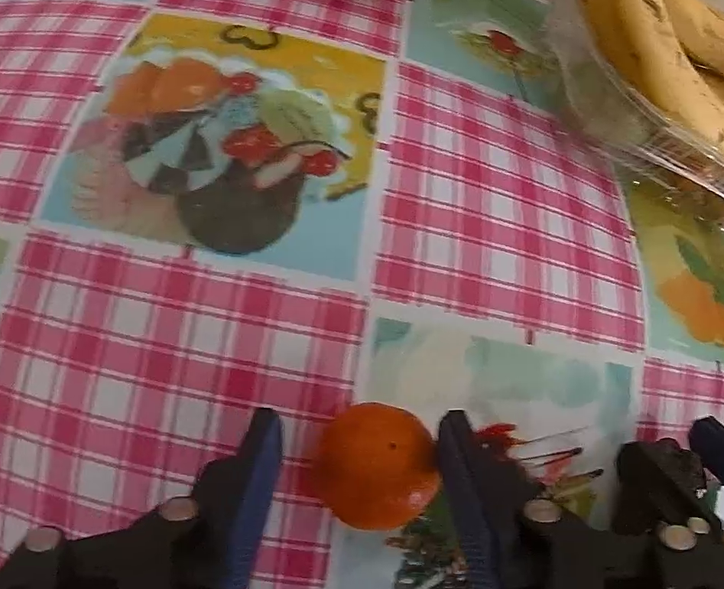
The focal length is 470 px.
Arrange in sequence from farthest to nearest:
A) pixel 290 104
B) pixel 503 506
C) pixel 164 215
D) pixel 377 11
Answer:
pixel 377 11 → pixel 290 104 → pixel 164 215 → pixel 503 506

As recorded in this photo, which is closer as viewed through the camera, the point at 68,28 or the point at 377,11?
the point at 68,28

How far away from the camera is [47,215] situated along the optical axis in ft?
0.443

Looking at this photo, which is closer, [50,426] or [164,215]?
[50,426]

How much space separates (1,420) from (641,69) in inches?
10.69

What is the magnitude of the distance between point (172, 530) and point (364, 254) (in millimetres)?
110

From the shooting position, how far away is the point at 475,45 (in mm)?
224

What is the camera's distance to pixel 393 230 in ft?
0.541

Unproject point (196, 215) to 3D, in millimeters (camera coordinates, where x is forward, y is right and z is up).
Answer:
(149, -55, 27)

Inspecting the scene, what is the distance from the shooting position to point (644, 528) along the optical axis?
0.132 metres

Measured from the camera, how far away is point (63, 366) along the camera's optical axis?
12.4 cm

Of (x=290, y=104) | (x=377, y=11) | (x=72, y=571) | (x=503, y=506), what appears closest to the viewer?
(x=72, y=571)

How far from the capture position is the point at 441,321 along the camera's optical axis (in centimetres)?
15.8

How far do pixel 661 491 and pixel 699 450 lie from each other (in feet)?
0.117

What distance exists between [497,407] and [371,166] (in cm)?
9.9

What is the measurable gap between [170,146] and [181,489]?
11.6 cm

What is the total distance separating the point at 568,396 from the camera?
0.163 meters

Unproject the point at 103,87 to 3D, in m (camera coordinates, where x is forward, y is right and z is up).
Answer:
(0.154, -0.103, 0.083)

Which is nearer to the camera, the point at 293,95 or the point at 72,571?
the point at 72,571

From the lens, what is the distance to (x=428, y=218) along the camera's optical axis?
0.558ft

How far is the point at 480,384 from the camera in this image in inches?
6.12

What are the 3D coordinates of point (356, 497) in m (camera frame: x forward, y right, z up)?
(0.115, -0.001, -0.053)

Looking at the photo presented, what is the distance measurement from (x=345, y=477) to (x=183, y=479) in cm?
5.0
